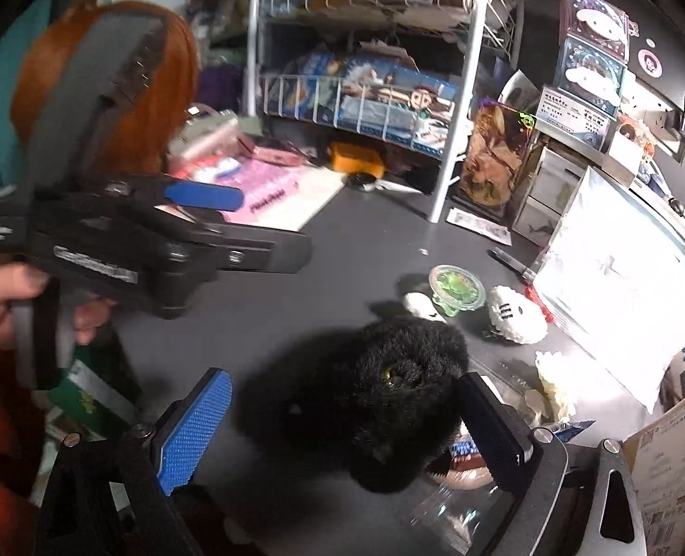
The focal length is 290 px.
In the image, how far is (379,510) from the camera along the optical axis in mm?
110

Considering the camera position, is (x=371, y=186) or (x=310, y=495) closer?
(x=310, y=495)

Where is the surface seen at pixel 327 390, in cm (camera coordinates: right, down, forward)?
(-0.7, 4.9, 11.7)

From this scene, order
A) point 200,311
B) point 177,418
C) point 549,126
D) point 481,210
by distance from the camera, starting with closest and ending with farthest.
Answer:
point 177,418 < point 200,311 < point 549,126 < point 481,210

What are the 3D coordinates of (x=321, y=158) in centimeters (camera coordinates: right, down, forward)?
(-2.9, -17.3, 38.7)

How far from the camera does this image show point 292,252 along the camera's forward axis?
0.400 ft

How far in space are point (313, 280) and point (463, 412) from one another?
0.162 meters

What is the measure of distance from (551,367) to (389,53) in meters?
0.407

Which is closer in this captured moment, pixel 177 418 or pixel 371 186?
pixel 177 418

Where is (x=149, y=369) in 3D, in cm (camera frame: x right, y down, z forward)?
(-13.3, 6.1, 15.5)

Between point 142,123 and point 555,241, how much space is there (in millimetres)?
416

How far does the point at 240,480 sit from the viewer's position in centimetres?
11.5

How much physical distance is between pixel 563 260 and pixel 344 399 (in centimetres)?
25.7

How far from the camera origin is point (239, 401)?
150 millimetres

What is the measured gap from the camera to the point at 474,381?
0.094m

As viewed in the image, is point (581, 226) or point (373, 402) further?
point (581, 226)

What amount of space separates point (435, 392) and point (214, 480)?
0.405 ft

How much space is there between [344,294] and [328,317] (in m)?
0.026

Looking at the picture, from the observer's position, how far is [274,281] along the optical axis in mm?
227

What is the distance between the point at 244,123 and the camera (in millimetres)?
395

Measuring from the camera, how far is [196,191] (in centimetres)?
17.7

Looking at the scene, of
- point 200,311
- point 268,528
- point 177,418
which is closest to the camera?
point 177,418

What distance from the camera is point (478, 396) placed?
8.7 centimetres
